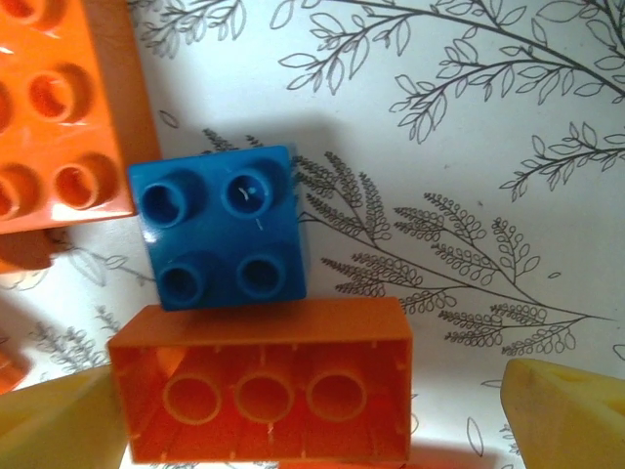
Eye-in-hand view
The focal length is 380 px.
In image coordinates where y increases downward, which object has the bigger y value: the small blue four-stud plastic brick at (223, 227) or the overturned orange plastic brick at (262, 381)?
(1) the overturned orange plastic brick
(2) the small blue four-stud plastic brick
1
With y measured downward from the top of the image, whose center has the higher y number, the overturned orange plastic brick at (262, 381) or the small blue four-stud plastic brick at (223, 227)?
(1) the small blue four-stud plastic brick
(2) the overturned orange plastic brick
2
